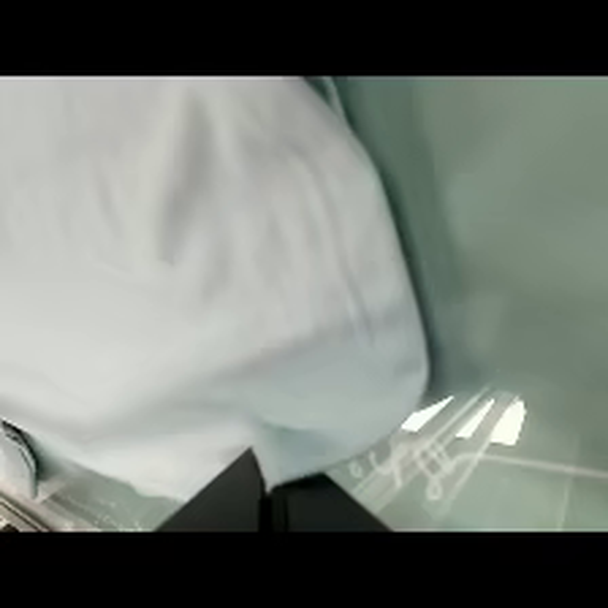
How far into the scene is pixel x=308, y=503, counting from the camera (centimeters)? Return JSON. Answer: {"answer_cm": 14.5}
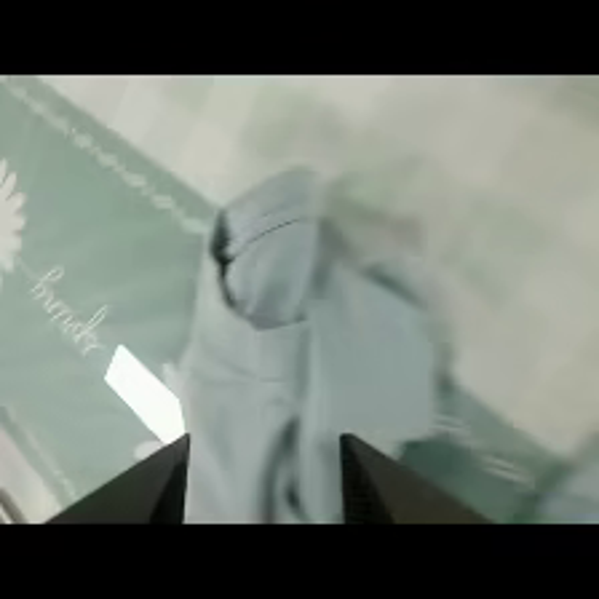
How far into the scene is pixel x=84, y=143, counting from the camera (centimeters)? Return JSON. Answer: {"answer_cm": 48.4}
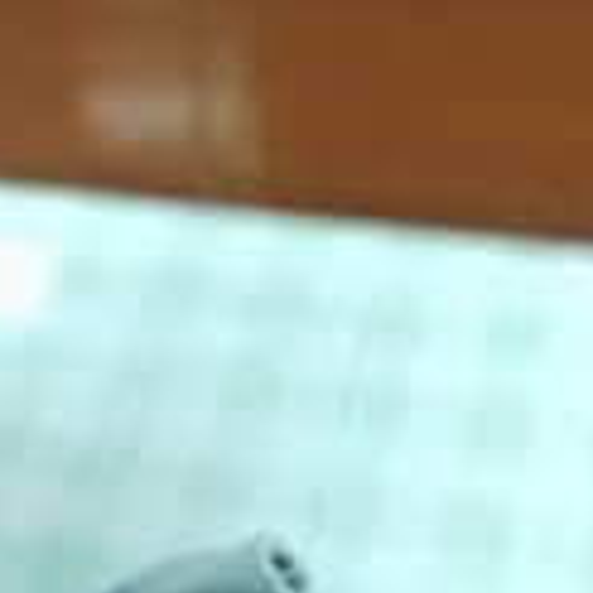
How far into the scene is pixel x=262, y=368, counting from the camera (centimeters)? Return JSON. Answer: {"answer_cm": 75.6}
